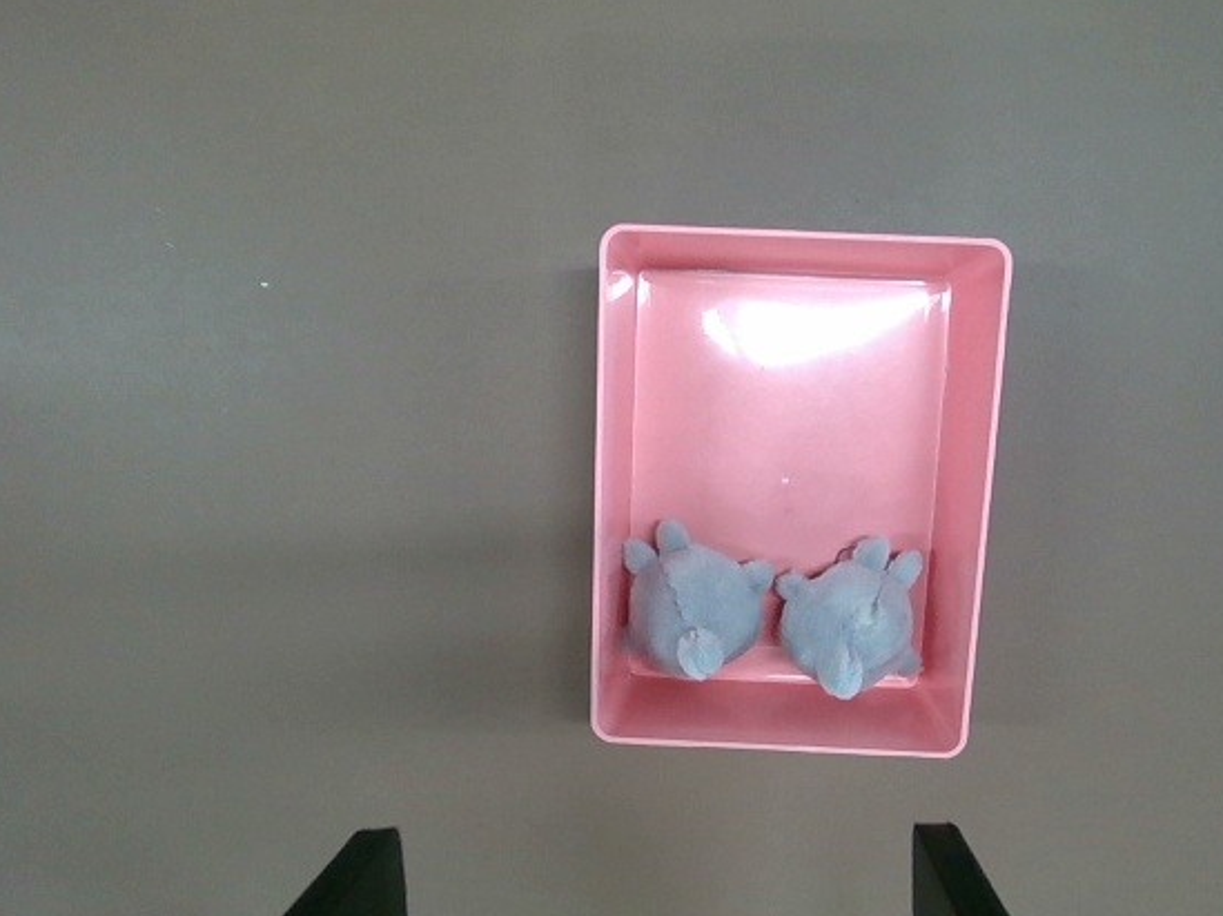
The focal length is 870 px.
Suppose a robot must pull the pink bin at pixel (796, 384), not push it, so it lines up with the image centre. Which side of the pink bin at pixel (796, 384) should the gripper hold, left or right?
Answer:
left
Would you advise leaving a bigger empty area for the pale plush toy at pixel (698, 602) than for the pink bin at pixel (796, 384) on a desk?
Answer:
no
